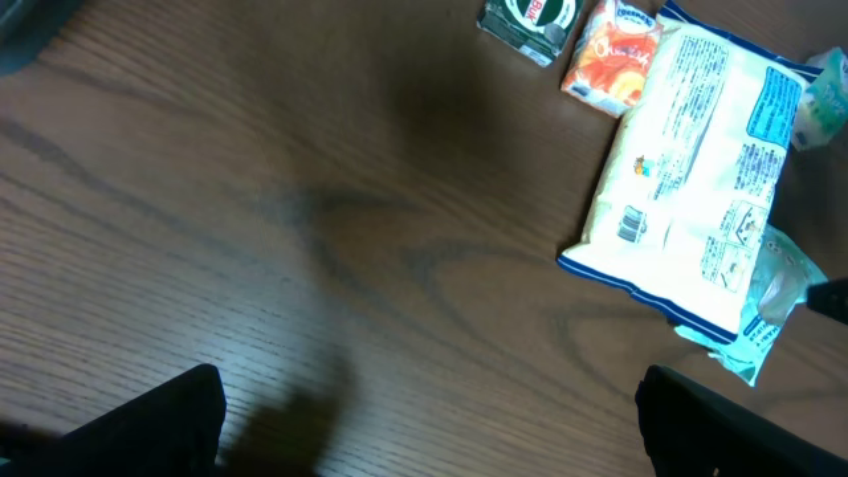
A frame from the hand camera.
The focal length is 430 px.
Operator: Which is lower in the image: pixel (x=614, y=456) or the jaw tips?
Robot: pixel (x=614, y=456)
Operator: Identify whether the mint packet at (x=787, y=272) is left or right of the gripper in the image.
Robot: right
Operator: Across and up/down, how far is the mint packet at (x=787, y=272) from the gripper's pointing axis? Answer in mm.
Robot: right by 279, down by 96
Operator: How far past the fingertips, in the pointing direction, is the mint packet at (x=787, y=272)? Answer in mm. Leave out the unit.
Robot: 215
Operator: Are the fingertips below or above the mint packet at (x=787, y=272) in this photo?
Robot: below
